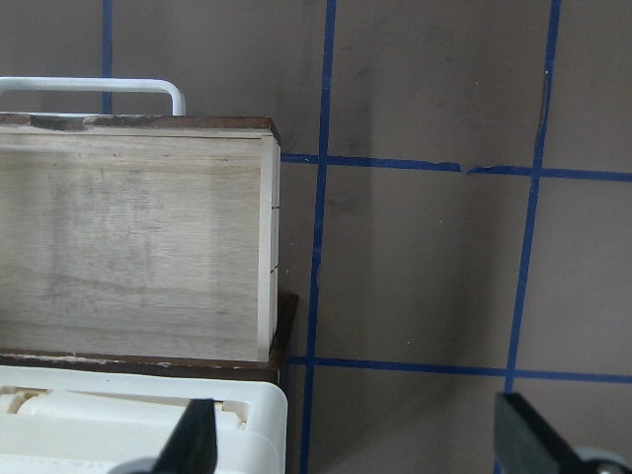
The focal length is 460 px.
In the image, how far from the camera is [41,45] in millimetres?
503

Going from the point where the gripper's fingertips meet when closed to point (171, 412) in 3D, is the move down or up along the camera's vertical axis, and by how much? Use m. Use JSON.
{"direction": "down", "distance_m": 0.052}

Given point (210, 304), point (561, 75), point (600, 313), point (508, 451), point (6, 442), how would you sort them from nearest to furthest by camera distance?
point (508, 451), point (6, 442), point (210, 304), point (561, 75), point (600, 313)

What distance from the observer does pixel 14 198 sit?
0.41 m

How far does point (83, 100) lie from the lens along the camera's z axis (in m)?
0.51

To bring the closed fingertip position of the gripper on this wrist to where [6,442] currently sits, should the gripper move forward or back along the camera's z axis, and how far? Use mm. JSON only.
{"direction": "forward", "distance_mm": 94}

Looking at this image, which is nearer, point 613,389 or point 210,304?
point 210,304

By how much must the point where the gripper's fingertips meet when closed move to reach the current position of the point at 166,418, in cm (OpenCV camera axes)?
(-10.7, 5.3, 12.1)

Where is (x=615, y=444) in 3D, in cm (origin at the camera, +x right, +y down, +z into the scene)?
(35.8, 25.7, 55.2)

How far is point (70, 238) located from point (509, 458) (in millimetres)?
393

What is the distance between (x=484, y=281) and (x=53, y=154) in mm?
460

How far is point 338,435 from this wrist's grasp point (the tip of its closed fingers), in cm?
44.3

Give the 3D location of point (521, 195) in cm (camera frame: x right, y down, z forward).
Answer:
(22.4, -4.4, 51.1)

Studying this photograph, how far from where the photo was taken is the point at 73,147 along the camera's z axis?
370 mm

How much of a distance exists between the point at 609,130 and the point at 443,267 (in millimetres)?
233

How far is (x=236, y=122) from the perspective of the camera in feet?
1.10

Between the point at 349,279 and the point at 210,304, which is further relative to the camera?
the point at 349,279

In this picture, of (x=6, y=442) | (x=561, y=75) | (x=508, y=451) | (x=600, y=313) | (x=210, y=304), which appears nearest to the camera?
(x=508, y=451)

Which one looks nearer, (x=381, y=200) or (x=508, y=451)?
(x=508, y=451)

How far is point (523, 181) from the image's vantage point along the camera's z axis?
509 mm

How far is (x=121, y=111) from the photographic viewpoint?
511 millimetres

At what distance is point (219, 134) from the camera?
35.3 centimetres

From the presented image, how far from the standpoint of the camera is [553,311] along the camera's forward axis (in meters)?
0.53

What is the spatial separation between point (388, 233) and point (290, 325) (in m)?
0.17

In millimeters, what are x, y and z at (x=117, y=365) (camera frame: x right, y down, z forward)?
(-148, 95, 329)

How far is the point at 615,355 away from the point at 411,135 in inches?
13.99

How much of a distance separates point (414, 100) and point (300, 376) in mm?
346
